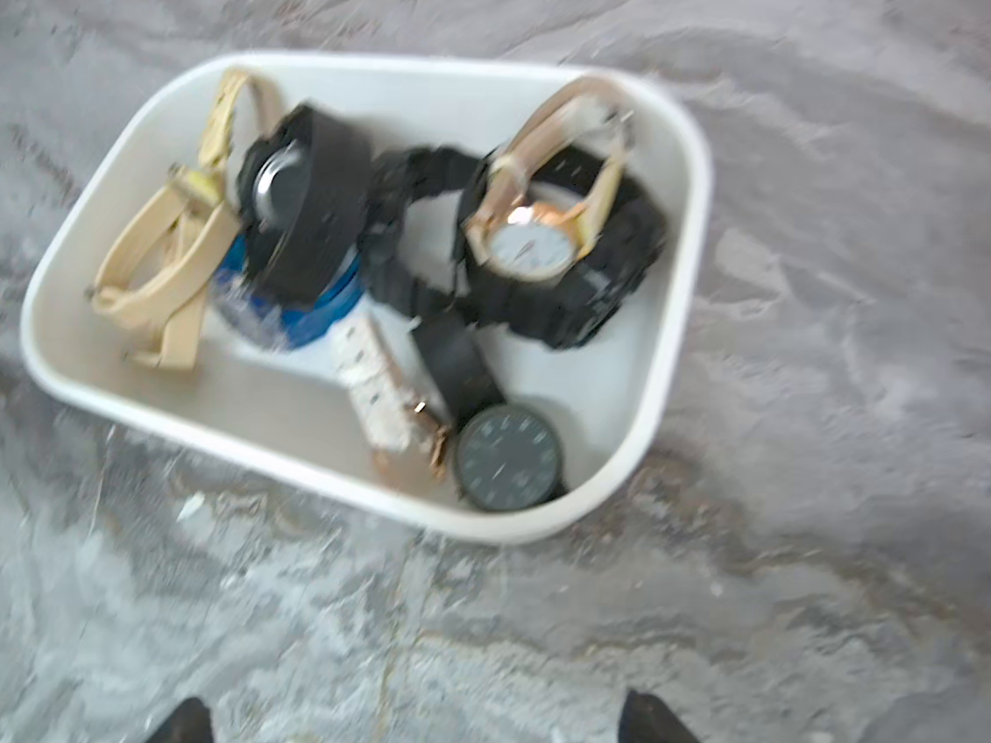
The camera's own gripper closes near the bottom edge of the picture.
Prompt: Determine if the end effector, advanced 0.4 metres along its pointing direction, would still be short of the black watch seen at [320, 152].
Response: no

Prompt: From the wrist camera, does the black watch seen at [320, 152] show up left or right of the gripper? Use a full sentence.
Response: The black watch seen at [320, 152] lies to the gripper's left.

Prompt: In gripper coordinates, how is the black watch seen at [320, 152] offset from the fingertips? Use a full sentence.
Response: The TCP reaches the black watch seen at [320, 152] after a tool-frame translation of 0.038 metres to the left, 0.067 metres up and 0.159 metres forward.

